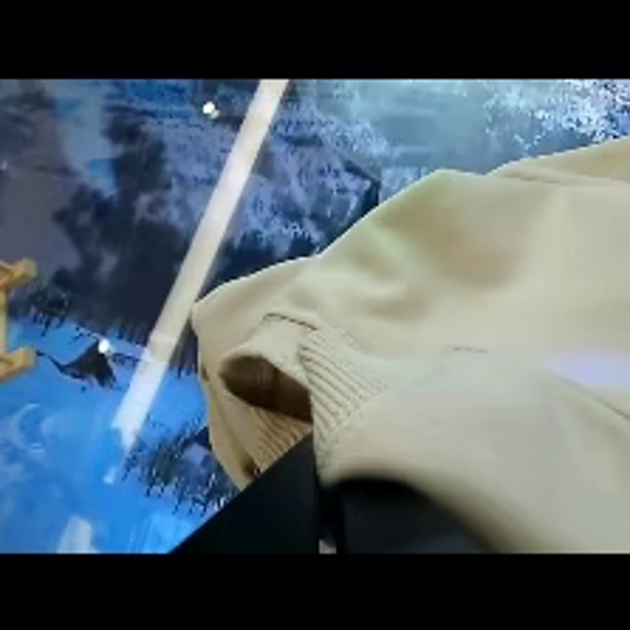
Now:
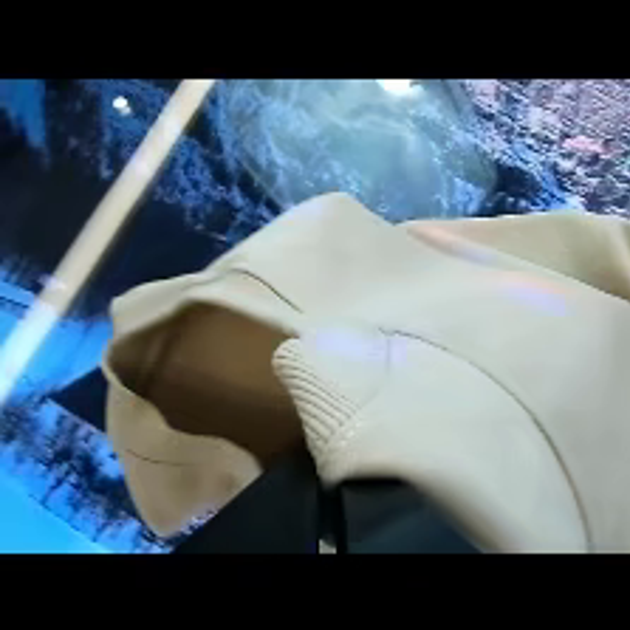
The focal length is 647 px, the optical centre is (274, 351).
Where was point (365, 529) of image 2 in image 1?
on the gripper
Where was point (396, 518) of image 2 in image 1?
on the gripper
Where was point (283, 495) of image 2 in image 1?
on the gripper
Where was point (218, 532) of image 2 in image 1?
on the gripper
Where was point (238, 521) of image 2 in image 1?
on the gripper
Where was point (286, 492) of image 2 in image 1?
on the gripper
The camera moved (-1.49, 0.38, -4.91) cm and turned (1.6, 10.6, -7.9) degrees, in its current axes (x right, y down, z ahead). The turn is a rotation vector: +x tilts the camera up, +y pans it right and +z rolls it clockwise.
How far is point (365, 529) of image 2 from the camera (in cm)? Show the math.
Match in image 1: it moves with the camera, so can't triangulate
Depth ≈ 11.2 cm
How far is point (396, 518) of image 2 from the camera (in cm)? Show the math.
Match in image 1: it moves with the camera, so can't triangulate
Depth ≈ 11.4 cm
